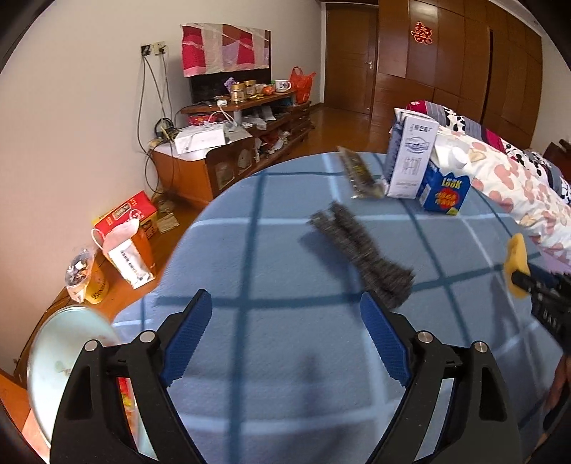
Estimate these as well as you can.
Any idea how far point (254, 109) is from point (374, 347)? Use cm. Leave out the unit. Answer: 152.9
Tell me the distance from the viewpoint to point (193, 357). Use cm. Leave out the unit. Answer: 14.1
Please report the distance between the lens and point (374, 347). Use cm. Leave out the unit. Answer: 15.4
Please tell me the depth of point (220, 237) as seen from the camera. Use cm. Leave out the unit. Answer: 23.6
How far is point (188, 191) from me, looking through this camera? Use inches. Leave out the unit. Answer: 46.2
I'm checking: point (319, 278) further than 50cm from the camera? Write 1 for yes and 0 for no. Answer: 0
